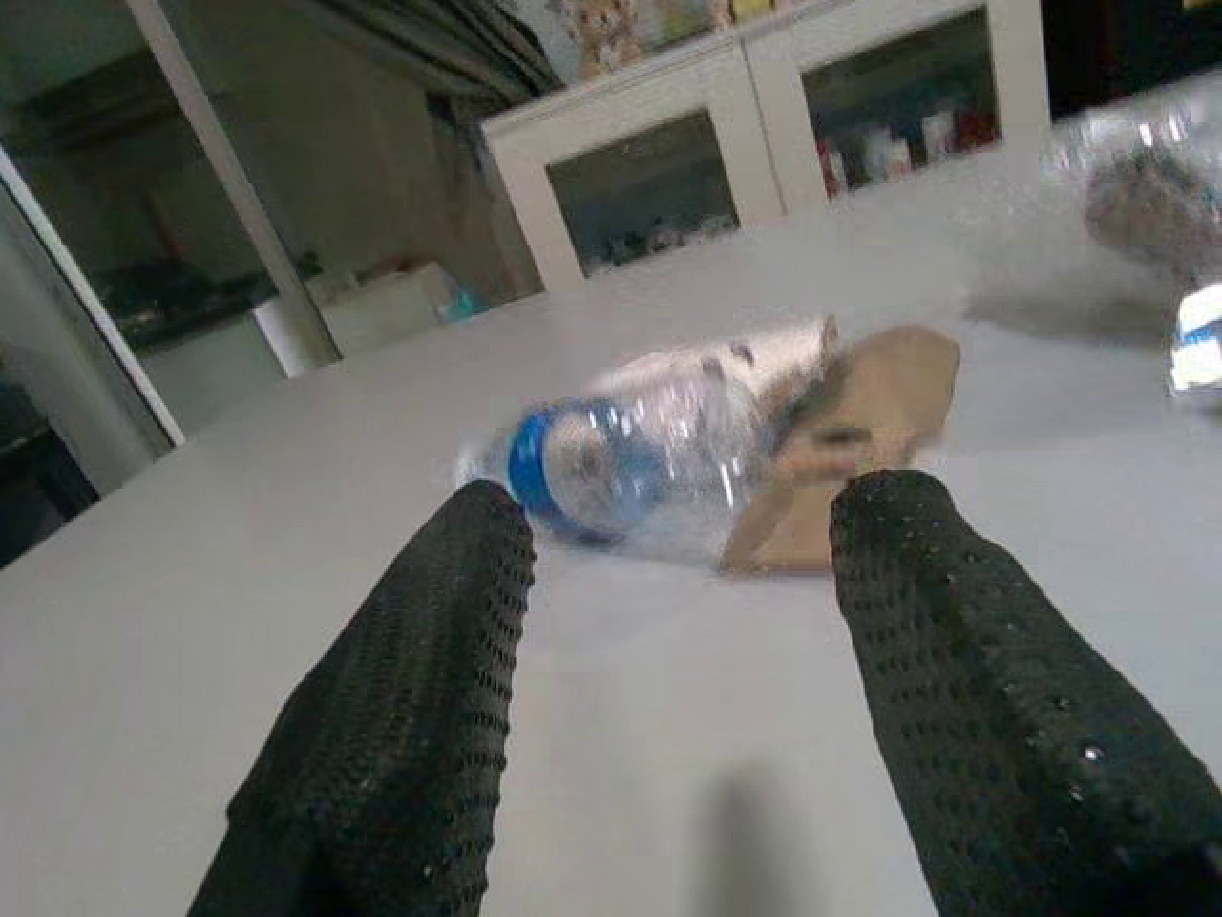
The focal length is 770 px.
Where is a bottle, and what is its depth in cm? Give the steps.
Pixel: (659, 457)
Edges: (599, 396), (633, 535)
Apparent size = √((633 − 599)² + (535 − 396)²) = 143 px
Actual size ≈ 5.4 cm
Distance = focal length × actual size / apparent size = 770 × 5.4 / 143 = 29.1 cm
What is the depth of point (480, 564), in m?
0.079
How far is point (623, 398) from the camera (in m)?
0.289
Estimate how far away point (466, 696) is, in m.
0.068
